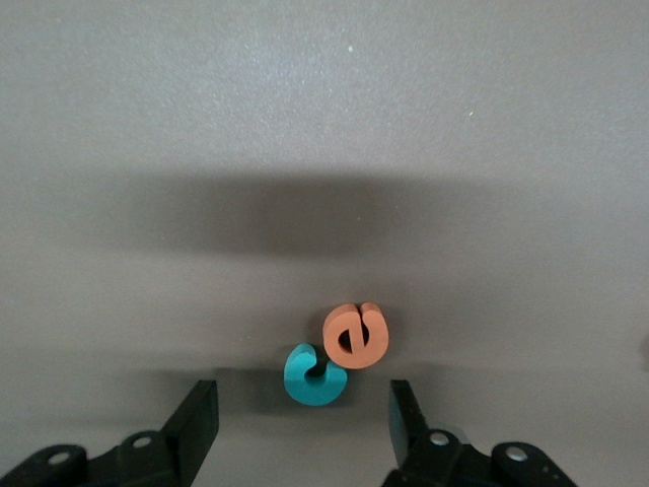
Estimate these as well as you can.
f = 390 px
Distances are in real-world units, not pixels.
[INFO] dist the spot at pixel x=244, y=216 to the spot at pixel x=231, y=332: 1.9 inches
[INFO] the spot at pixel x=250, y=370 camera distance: 6.3 inches
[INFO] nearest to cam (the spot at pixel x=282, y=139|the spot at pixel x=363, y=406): The spot at pixel x=282, y=139
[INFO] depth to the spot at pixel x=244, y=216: 5.7 inches
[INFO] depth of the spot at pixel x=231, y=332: 6.2 inches
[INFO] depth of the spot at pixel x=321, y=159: 5.6 inches
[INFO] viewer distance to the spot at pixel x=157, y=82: 5.2 inches
